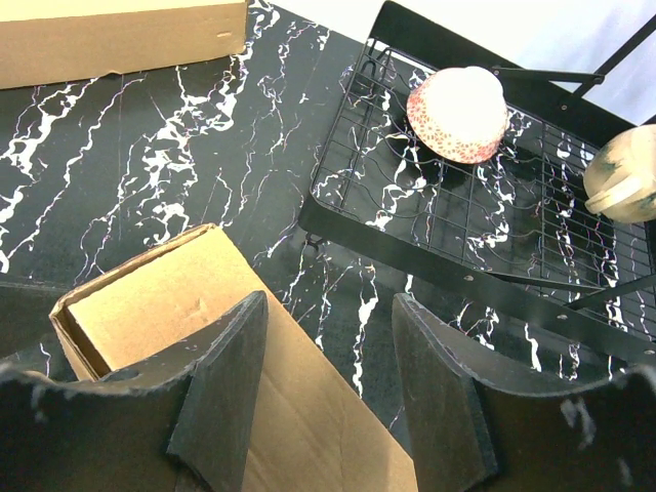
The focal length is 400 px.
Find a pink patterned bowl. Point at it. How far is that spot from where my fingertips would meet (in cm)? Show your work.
Where the fingertips would meet: pixel (327, 302), depth ~ 14.9 cm
Pink patterned bowl: pixel (459, 113), depth ~ 40.8 cm
Forward = object depth - fingertip depth = 40.8 - 14.9 = 25.9 cm
Right of the fingertips ~ 13.2 cm
Down from the fingertips ~ -15.9 cm
Total distance = sqrt(forward**2 + right**2 + down**2) = sqrt(25.9**2 + 13.2**2 + (-15.9)**2) = 33.1 cm
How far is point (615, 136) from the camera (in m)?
0.45
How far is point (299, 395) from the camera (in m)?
0.15
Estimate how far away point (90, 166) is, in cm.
34.4
